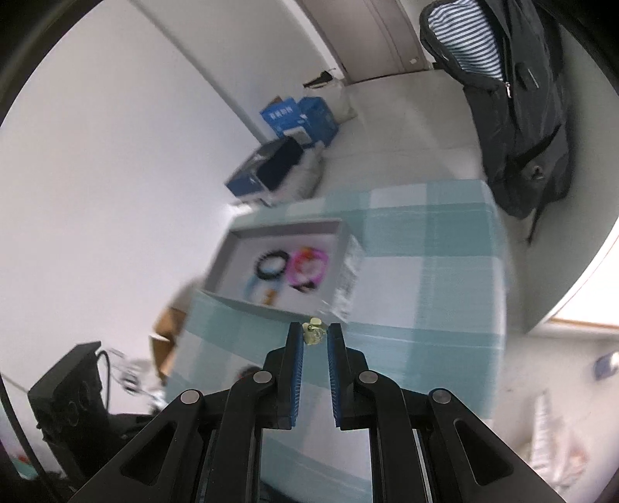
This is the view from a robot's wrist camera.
depth at the surface at (368, 236): 274 mm
camera-nearest of the surface at (211, 101) and the surface at (474, 97): The surface at (474, 97)
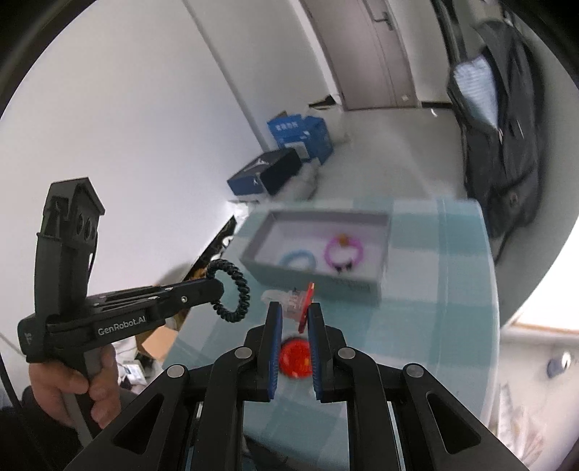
depth at the surface at (406, 86): 1560 mm
camera-nearest of the surface at (405, 281) and the surface at (253, 137): The surface at (405, 281)
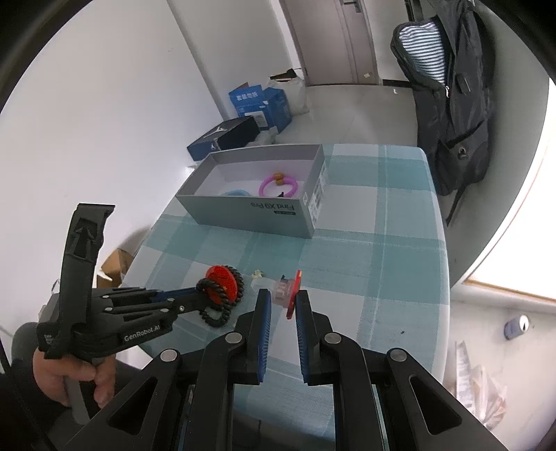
depth at the surface at (324, 210): 256 mm
camera-nearest of the surface at (242, 159) and the surface at (252, 134): The surface at (242, 159)
